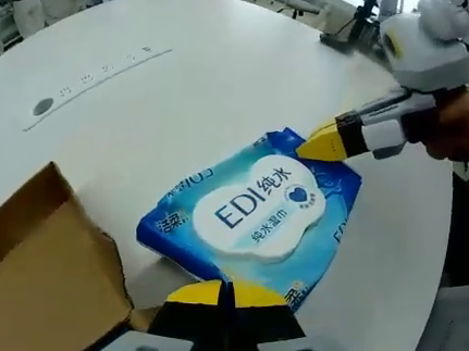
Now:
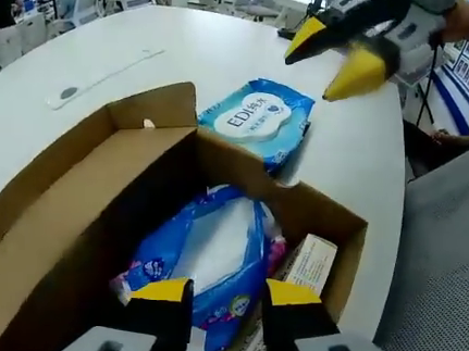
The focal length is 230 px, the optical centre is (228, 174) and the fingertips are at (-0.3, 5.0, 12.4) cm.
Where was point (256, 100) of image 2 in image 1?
[273, 172]
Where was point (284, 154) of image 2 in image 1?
[301, 291]
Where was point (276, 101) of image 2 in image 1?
[305, 178]
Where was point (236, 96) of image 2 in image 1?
[242, 158]
